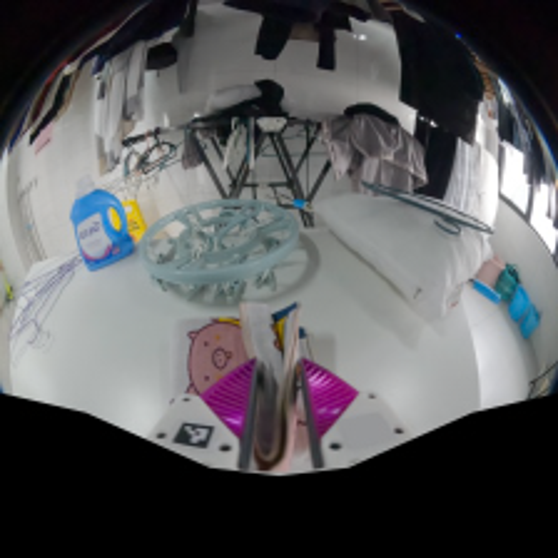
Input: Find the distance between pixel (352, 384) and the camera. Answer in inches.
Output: Depth: 9.3 inches.
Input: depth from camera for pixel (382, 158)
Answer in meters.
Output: 0.786 meters from the camera.
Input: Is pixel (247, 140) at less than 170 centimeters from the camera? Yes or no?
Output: Yes.
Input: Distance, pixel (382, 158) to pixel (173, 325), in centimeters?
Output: I'd say 99.6 centimeters.
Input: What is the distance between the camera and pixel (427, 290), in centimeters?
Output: Pixel (427, 290) sits about 27.3 centimeters away.
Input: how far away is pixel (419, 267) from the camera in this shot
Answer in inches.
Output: Approximately 11.3 inches.
